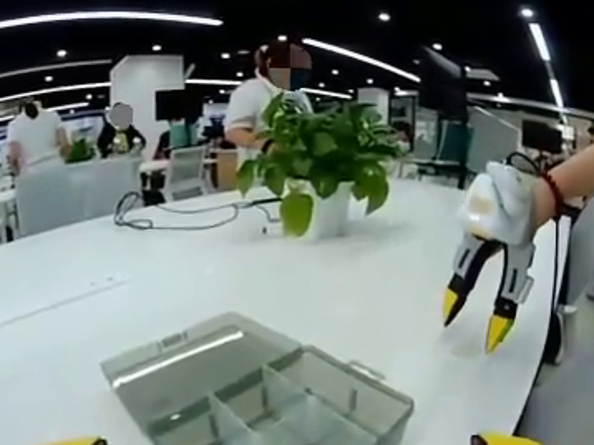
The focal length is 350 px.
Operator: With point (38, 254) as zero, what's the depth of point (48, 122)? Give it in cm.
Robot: 113.7 cm
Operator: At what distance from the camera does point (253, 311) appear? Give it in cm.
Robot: 44.7 cm
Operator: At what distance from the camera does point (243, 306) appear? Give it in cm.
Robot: 45.9 cm
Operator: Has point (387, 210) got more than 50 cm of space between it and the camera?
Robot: Yes
